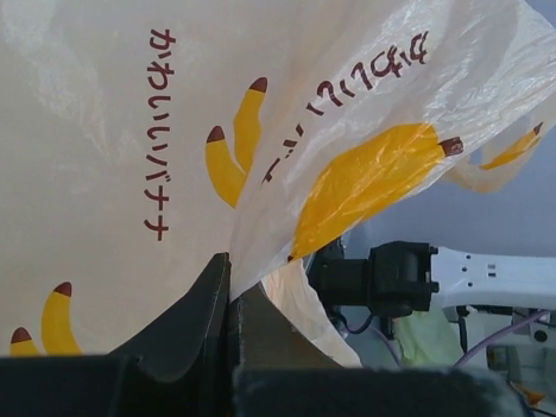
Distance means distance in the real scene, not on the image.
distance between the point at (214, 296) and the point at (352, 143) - 0.051 m
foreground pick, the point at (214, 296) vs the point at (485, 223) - the point at (214, 296)
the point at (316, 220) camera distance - 0.113 m
